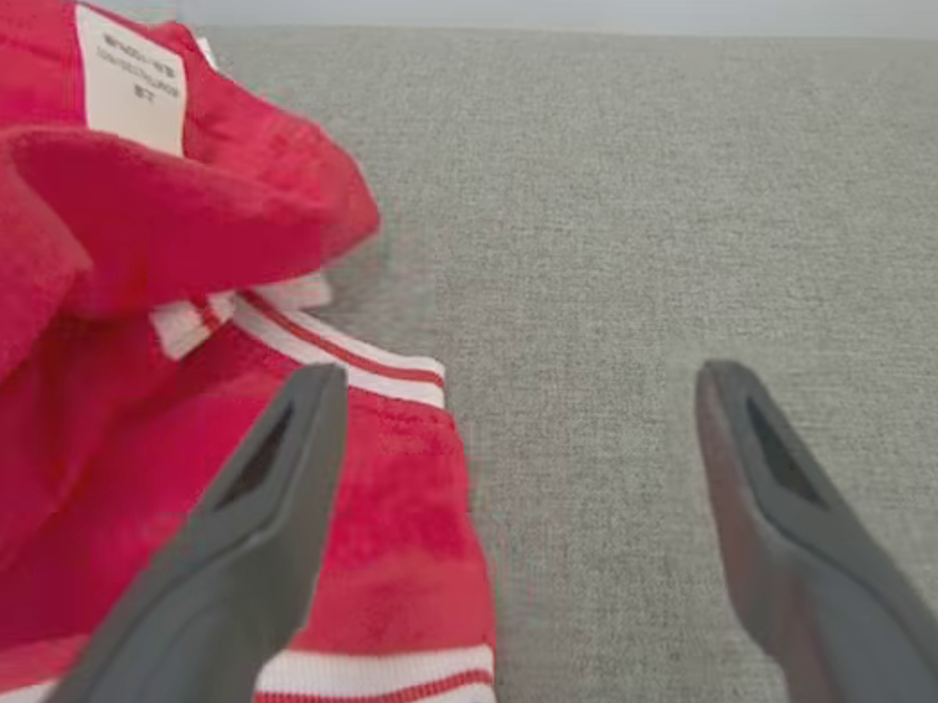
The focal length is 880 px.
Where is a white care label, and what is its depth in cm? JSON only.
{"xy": [139, 92], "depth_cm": 22.3}
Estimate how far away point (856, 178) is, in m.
0.287
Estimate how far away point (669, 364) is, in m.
0.220
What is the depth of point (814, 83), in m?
0.347
